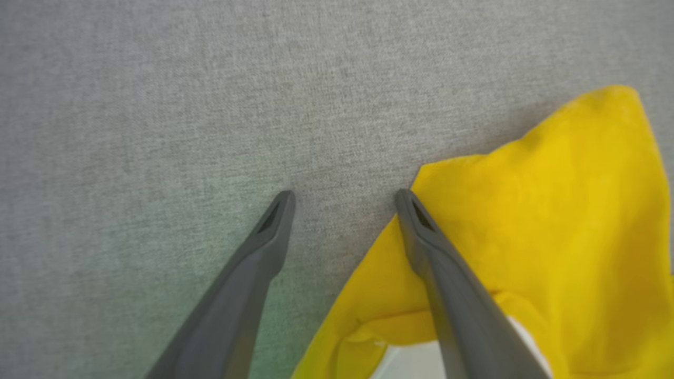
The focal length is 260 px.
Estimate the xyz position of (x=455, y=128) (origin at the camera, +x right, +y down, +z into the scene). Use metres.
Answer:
(0.052, -0.023, 0.112)

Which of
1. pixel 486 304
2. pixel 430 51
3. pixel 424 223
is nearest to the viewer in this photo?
pixel 486 304

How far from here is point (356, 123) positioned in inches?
4.31

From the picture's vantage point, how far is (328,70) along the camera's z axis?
0.364 feet

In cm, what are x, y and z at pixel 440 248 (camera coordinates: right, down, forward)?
(3.2, 2.1, 7.7)

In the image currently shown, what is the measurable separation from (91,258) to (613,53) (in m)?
0.255

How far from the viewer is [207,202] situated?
10.3 cm

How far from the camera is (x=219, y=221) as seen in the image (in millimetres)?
103

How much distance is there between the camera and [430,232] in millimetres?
84

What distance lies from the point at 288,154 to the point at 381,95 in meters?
0.047

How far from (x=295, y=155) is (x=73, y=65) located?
0.104 m

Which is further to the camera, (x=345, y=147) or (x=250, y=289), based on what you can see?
(x=345, y=147)

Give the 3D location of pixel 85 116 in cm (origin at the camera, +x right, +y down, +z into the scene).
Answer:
(-10.5, -2.7, 10.3)

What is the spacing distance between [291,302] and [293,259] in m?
0.017

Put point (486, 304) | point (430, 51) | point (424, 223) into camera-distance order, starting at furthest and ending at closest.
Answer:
point (430, 51) → point (424, 223) → point (486, 304)

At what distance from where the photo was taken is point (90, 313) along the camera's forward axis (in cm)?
9.6

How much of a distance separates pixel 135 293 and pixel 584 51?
0.229 metres

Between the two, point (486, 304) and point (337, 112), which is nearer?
point (486, 304)

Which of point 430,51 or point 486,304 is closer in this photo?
point 486,304

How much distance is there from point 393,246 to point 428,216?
19 millimetres

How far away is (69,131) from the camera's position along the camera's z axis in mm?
102

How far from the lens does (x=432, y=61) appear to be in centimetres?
11.4

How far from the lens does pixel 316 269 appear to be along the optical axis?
4.08 inches
